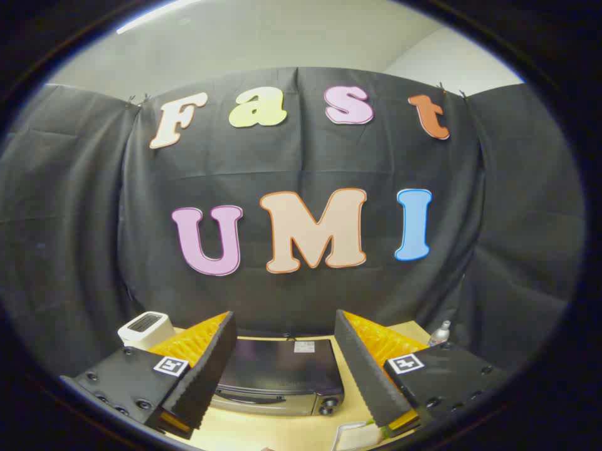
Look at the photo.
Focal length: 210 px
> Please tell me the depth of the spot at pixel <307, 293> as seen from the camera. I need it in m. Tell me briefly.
About 0.726 m.
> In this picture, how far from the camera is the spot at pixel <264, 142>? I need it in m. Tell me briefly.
The spot at pixel <264, 142> sits about 0.681 m away.
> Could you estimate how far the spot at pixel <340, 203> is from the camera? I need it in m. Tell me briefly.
Close to 0.691 m.
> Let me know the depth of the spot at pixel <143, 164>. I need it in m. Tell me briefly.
It's roughly 0.680 m from the lens.
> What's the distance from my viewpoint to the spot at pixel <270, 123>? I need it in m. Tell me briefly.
I'd say 0.677 m.
